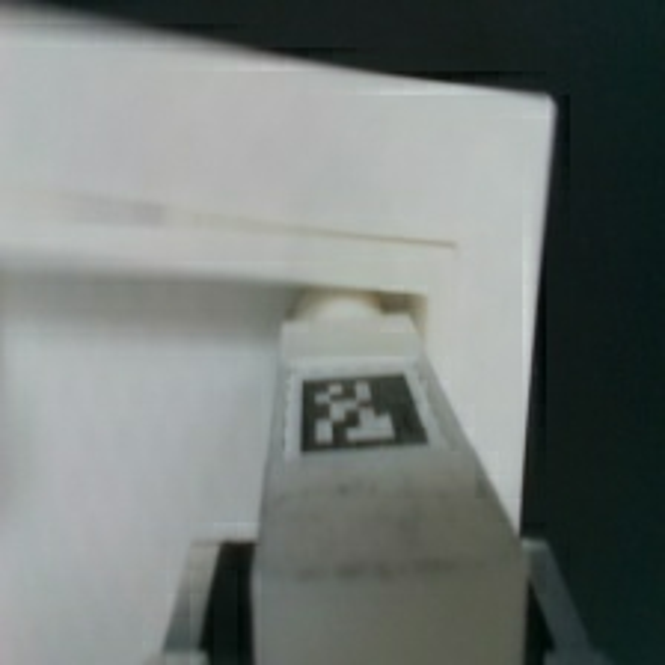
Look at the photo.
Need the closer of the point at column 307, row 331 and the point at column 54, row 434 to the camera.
point at column 307, row 331

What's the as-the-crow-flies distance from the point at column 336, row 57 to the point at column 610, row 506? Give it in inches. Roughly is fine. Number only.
5

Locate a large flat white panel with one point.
column 209, row 179

